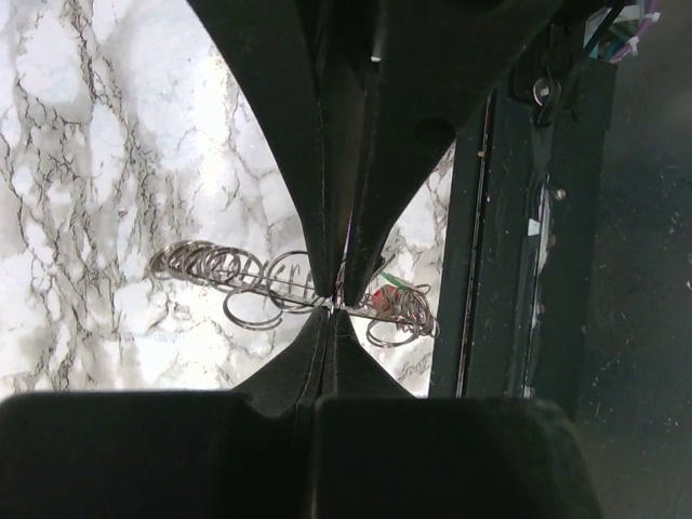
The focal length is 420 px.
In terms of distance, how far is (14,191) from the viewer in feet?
1.032

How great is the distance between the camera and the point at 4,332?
0.317 meters

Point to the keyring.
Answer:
[250,279]

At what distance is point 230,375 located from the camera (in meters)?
0.355

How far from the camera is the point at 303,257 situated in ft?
1.195

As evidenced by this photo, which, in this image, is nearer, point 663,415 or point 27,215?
point 27,215

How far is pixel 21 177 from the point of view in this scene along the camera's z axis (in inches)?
12.41

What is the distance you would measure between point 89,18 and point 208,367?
0.287m

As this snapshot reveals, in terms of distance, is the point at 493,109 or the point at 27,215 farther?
the point at 493,109

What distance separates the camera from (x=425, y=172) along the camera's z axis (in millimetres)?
88

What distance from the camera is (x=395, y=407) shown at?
3.3 cm

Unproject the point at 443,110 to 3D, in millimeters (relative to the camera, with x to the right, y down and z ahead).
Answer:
(16, -26, 72)

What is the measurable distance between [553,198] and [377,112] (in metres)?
0.390

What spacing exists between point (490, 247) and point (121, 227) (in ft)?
1.057

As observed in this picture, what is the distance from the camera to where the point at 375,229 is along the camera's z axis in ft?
0.352

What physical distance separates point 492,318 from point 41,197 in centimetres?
39.5

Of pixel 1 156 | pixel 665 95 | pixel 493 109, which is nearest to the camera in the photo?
pixel 1 156

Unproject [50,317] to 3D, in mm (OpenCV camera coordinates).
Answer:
(-231, 41, 323)
